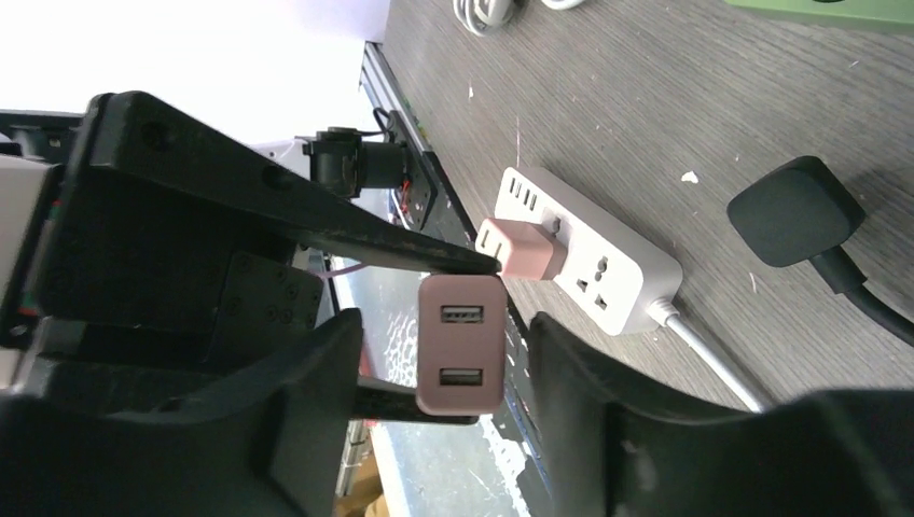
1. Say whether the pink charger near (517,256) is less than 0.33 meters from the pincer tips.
yep
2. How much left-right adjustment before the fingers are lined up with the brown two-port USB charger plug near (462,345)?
0.006 meters right
